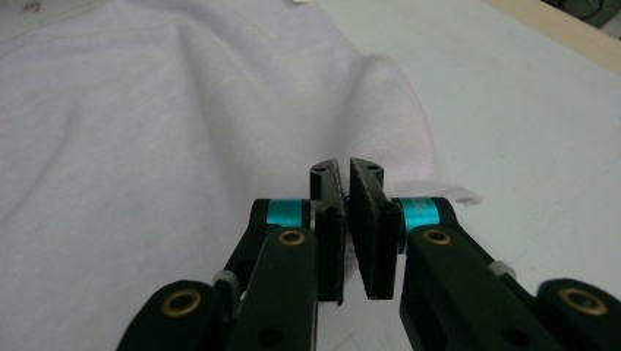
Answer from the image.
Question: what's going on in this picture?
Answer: a black robot gripper with teal bands is positioned over a pale piece of fabric lying on a white surface.

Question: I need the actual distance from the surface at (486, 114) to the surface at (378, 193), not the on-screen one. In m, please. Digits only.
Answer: 0.173

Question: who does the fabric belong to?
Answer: i can't tell who owns it from the photo.

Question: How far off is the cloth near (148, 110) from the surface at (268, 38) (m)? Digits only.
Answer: 0.111

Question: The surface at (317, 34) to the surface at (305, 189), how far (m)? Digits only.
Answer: 0.145

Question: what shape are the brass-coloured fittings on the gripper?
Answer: they're round, like little rings.

